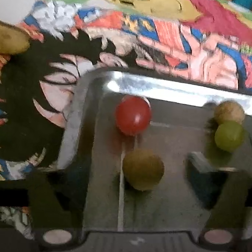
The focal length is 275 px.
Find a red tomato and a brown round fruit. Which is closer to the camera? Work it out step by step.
Red tomato: pixel (132, 118), depth ≈ 19.8 cm
Brown round fruit: pixel (143, 169), depth ≈ 16.8 cm
Depths: 16.8 < 19.8
Closer to the camera: brown round fruit
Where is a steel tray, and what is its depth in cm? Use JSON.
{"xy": [172, 83], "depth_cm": 25.6}
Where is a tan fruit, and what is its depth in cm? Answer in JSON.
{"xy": [228, 113], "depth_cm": 22.5}
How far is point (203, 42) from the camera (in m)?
0.328
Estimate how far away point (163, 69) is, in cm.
29.2
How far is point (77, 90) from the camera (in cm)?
22.0
